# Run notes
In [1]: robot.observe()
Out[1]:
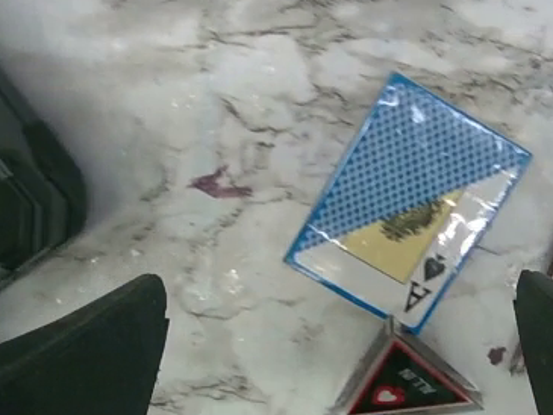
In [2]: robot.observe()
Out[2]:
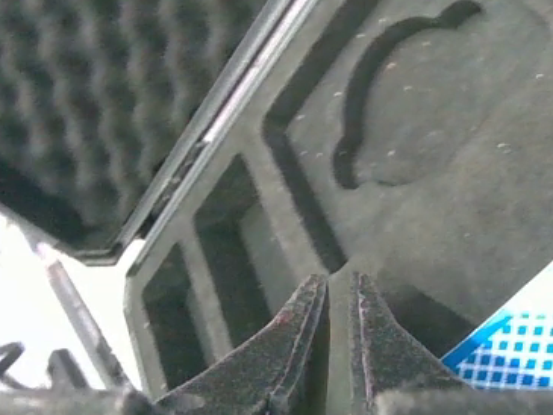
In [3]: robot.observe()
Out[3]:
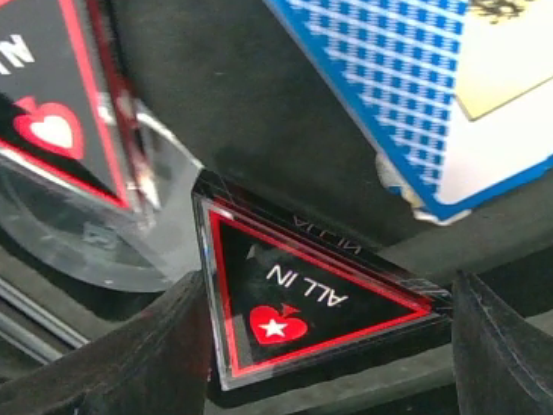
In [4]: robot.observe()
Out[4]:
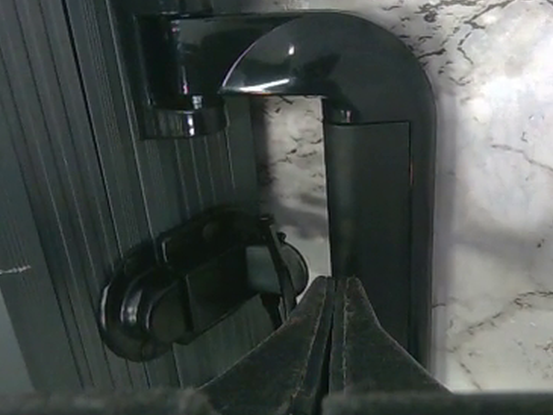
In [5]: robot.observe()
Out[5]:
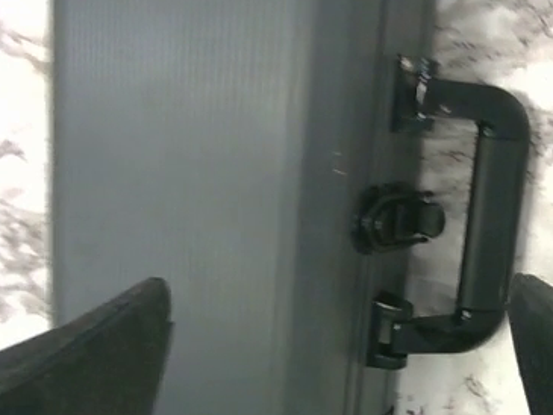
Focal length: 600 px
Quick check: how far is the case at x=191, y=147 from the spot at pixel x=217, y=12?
64 mm
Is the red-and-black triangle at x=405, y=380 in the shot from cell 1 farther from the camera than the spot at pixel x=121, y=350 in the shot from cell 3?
Yes
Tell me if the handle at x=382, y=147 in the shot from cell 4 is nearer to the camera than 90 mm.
No
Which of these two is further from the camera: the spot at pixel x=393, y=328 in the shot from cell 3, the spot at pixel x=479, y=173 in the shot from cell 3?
The spot at pixel x=393, y=328 in the shot from cell 3
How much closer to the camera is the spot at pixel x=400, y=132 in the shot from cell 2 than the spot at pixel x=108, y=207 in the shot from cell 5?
161 mm
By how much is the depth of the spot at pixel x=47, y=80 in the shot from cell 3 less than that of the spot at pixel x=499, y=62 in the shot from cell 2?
28 mm
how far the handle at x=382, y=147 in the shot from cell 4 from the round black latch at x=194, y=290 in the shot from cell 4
61 mm
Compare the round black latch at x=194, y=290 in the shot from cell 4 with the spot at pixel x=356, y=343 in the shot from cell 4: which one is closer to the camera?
The spot at pixel x=356, y=343 in the shot from cell 4
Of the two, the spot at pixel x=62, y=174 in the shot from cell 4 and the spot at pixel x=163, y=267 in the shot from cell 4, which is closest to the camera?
The spot at pixel x=62, y=174 in the shot from cell 4
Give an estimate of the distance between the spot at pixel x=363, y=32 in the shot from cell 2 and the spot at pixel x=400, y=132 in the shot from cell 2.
35 mm
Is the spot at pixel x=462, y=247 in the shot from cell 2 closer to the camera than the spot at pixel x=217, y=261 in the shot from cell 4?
Yes
